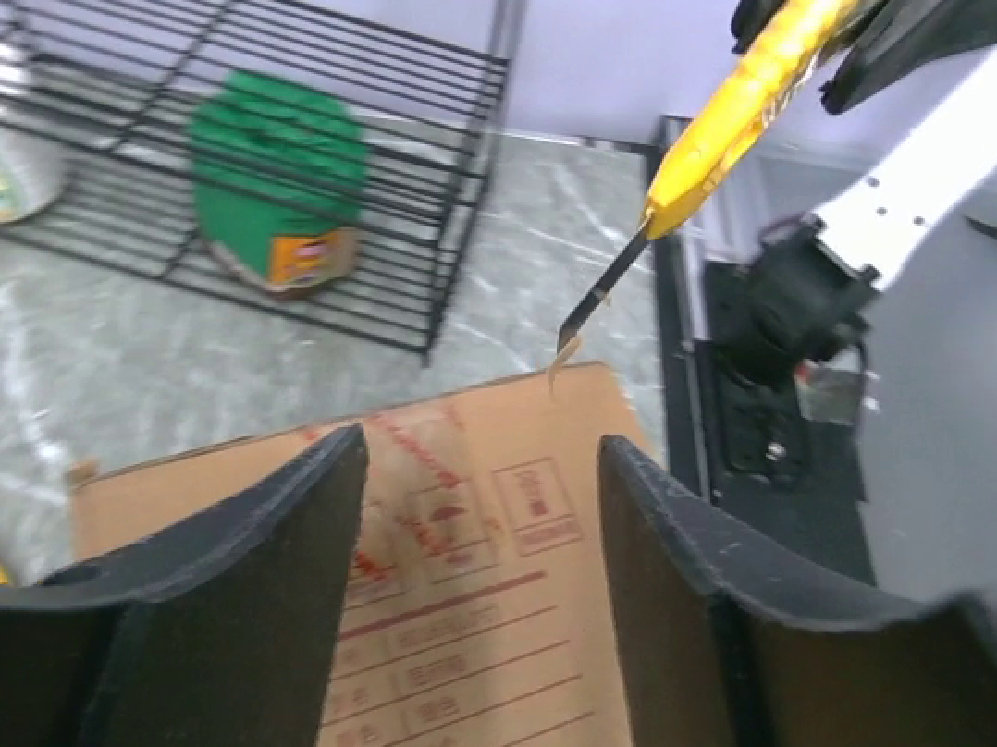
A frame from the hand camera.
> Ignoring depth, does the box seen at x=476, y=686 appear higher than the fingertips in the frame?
No.
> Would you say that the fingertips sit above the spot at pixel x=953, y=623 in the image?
Yes.
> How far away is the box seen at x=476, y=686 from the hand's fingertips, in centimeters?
Distance is 9.2 cm.
